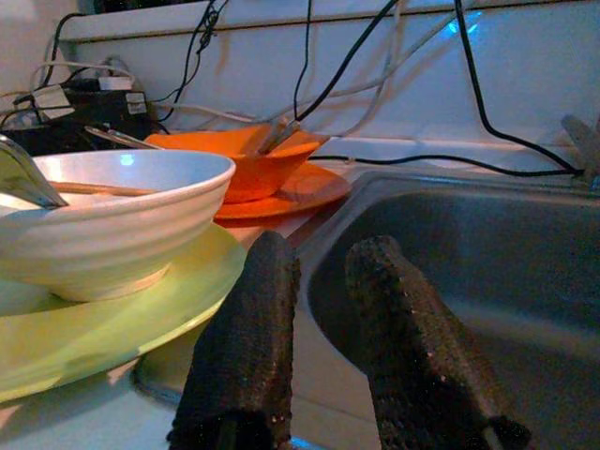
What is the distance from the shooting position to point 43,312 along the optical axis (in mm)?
192

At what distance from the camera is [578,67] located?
1.357ft

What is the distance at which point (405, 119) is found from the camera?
50.9 centimetres

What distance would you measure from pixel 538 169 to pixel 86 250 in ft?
1.589

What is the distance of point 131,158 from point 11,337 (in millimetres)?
139

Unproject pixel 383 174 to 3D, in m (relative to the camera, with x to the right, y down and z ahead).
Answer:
(0.102, -0.058, 0.464)

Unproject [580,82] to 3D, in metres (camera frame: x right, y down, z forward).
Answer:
(0.311, -0.155, 0.417)

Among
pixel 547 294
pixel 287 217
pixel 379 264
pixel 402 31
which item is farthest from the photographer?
pixel 402 31

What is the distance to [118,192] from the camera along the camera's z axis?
255mm

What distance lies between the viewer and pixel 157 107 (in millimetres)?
667

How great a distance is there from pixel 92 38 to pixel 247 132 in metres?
0.458

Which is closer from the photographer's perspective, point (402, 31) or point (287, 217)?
point (287, 217)

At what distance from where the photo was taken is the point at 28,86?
0.669 metres

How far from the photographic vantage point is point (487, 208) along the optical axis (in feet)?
1.353

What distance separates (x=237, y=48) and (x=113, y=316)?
0.493m

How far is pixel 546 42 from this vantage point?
41.6 centimetres

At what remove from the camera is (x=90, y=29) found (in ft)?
2.220

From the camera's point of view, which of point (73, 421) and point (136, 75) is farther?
point (136, 75)

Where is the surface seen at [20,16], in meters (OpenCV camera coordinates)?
(-0.483, -0.355, 0.644)

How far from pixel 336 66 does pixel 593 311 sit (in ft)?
1.380

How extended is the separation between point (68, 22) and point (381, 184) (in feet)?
2.193

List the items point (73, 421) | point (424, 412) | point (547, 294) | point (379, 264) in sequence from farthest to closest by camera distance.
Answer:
point (547, 294), point (73, 421), point (379, 264), point (424, 412)

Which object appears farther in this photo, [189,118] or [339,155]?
[189,118]
